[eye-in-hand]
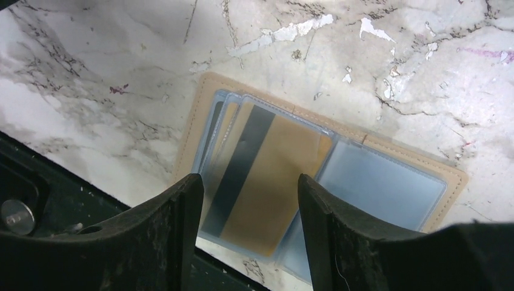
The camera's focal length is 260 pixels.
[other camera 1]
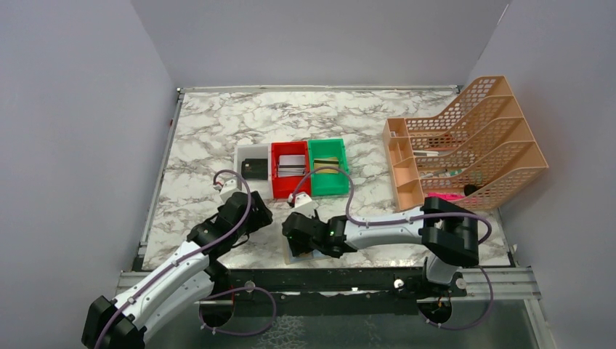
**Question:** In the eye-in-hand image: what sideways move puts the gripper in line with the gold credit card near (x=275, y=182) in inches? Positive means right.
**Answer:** +0.6

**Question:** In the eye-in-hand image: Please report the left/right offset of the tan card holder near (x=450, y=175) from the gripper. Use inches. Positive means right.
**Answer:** +4.5

